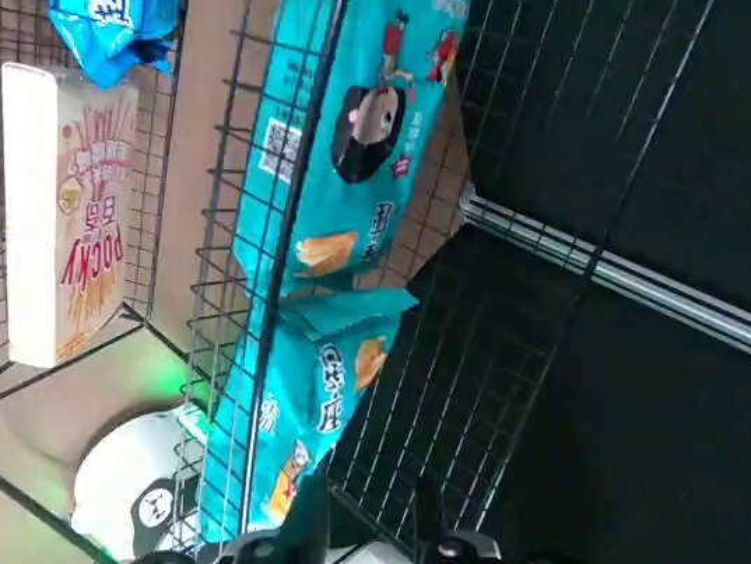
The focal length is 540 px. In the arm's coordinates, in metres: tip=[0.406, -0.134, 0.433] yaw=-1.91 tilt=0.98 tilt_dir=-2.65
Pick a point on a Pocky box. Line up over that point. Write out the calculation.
Pocky box: pixel (67, 210)
Spot straight below the gripper: (56, 226)
Error right in the picture ≈ 0.009 m
Error up in the picture ≈ 0.003 m
Picture right, in the arm's axes = (cos(yaw), sin(yaw)) = (cos(-1.91), sin(-1.91)) = (-0.333, -0.943)
Picture up, in the arm's axes = (-sin(yaw), cos(yaw)) = (0.943, -0.333)
Move = error right × picture right + error up × picture up = 0.009 × (-0.333, -0.943) + 0.003 × (0.943, -0.333) = (0.000, -0.009) m
New position = tip + move = (0.406, -0.134) + (0.000, -0.009) = (0.406, -0.143) m
Distance to move = √(0.000² + (-0.009)²) = 0.009 m
Lined up to begin with (within 0.02 m)? 0.009 < 0.02, so yes
